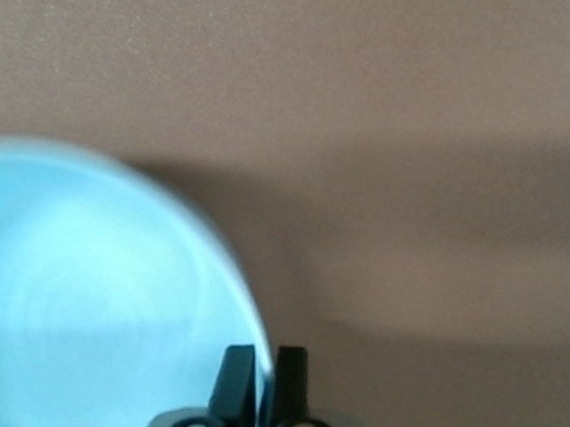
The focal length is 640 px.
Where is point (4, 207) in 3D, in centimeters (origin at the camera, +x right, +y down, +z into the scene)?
(-7.7, -0.2, 17.7)

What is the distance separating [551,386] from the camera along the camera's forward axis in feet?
0.60

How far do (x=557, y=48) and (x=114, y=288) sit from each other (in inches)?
5.49

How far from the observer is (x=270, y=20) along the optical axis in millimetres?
172

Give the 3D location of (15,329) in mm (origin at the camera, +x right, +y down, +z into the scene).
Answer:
(-77, 33, 187)

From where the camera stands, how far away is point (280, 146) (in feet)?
0.58

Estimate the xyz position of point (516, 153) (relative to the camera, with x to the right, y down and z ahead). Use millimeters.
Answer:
(64, -17, 172)

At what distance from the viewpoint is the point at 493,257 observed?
0.18 metres

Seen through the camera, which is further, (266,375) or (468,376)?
(468,376)

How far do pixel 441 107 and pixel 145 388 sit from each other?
0.12 m

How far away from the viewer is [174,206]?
0.17 metres

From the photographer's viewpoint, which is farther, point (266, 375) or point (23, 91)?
point (23, 91)

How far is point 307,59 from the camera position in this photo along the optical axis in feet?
0.57

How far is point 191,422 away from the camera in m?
0.12

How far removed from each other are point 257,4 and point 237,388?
10.0cm

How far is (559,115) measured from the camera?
16.9 cm

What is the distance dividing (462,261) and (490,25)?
6.6cm

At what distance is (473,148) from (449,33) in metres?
0.03

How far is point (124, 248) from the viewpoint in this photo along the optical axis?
181 mm

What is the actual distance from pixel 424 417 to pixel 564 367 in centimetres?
4.2
